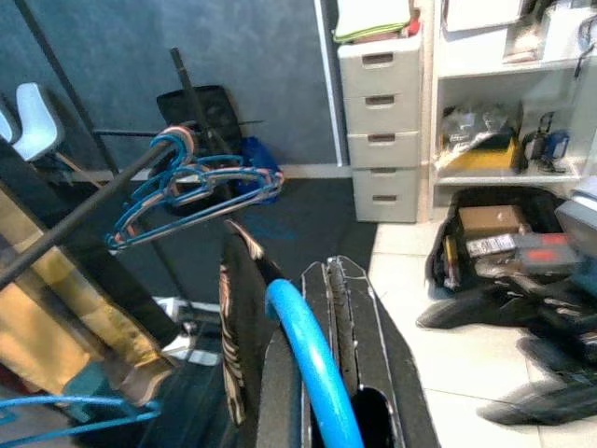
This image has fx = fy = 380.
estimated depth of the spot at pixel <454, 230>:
1.315 meters
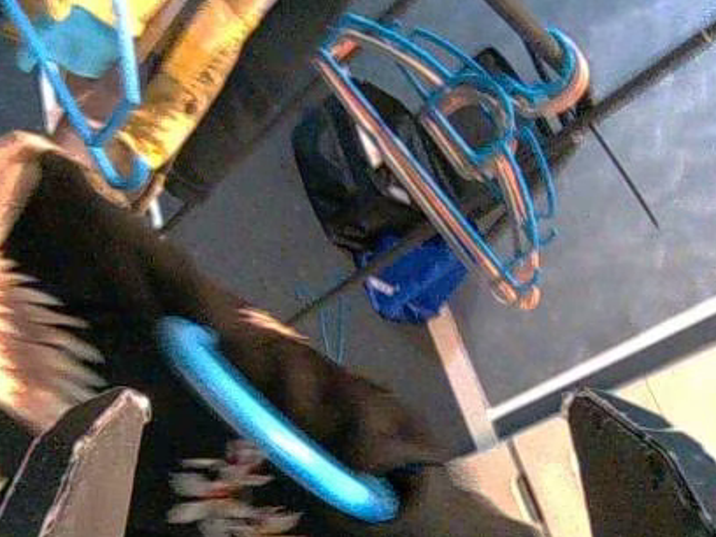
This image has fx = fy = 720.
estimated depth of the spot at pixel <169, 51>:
0.497 meters
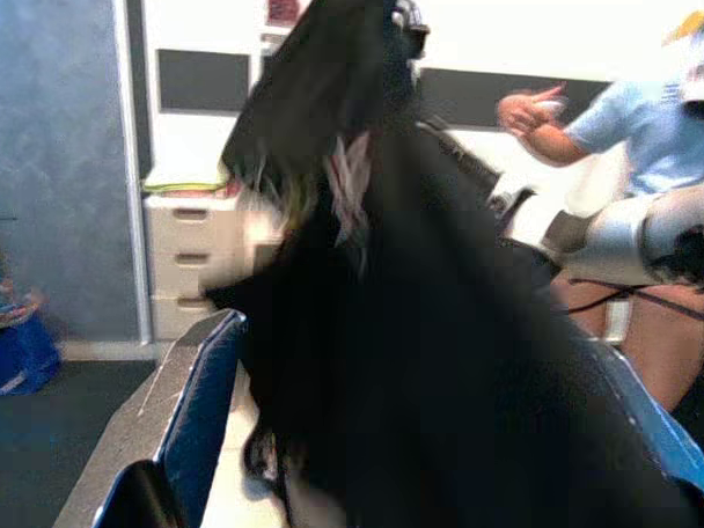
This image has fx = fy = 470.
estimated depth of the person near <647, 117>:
0.994 meters
